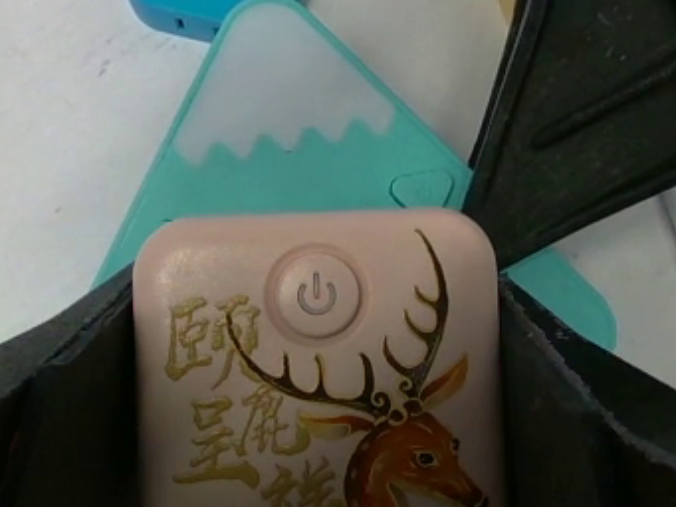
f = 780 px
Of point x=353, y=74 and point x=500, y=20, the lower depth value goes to point x=353, y=74.
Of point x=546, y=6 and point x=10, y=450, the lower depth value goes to point x=10, y=450.
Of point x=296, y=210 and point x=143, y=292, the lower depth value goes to point x=143, y=292.
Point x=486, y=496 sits 114 mm from the camera.
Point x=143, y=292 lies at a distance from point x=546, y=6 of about 114 mm.
